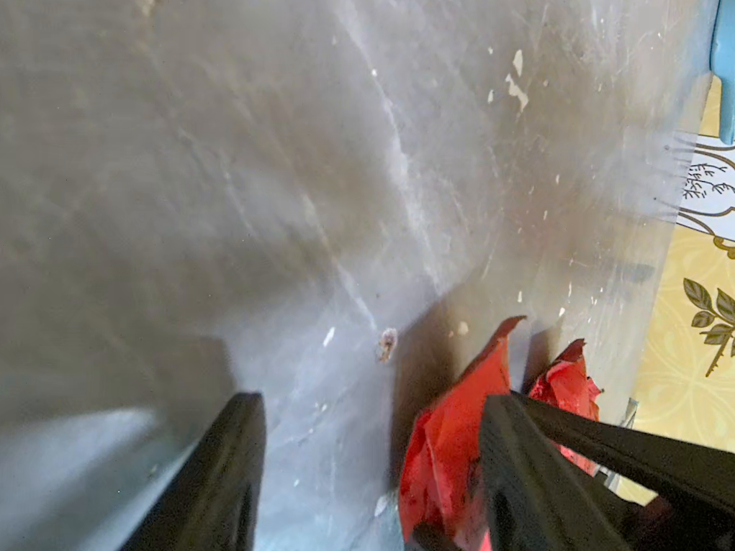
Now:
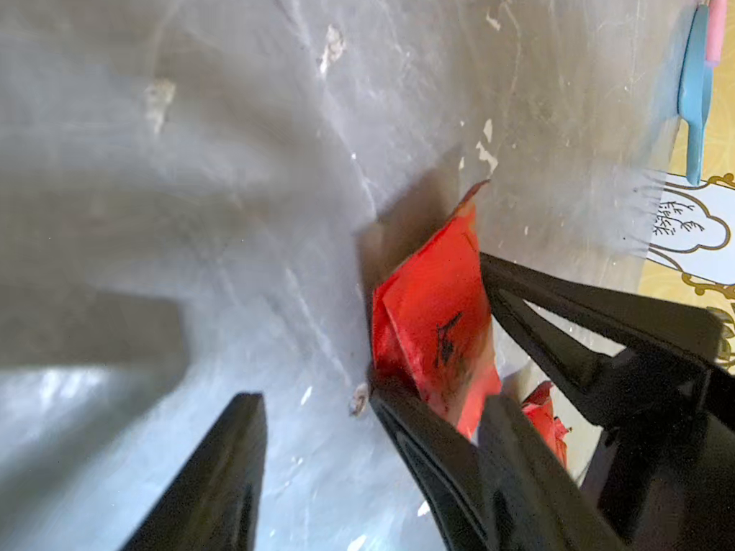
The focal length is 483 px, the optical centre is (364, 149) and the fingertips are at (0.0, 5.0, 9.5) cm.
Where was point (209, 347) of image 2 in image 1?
[218, 273]
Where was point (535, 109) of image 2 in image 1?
[567, 45]
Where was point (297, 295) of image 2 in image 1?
[315, 224]
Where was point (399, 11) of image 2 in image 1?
out of view
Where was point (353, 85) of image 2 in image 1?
out of view
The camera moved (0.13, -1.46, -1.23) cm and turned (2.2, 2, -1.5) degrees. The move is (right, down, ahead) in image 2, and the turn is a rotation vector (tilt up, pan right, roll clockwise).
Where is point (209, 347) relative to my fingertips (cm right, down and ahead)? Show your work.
In image 1: (218, 273)
Lens distortion: small, but non-square pixels can throw off triangulation
Depth by eye: about 10.4 cm
Right of the camera: about -3.3 cm
Down from the camera: about 4.0 cm
Offset = (right, down, depth) - fingertips = (-3.3, 4.0, 10.4) - (0.0, 5.0, 9.5) = (-3.3, -1.0, 0.9) cm
Between the fingers? maybe
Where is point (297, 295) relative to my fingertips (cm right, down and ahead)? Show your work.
In image 1: (315, 224)
Lens distortion: small, but non-square pixels can throw off triangulation
Depth by eye: about 12.3 cm
Right of the camera: about -1.7 cm
Down from the camera: about 3.5 cm
Offset = (right, down, depth) - fingertips = (-1.7, 3.5, 12.3) - (0.0, 5.0, 9.5) = (-1.7, -1.5, 2.8) cm
Between the fingers? no
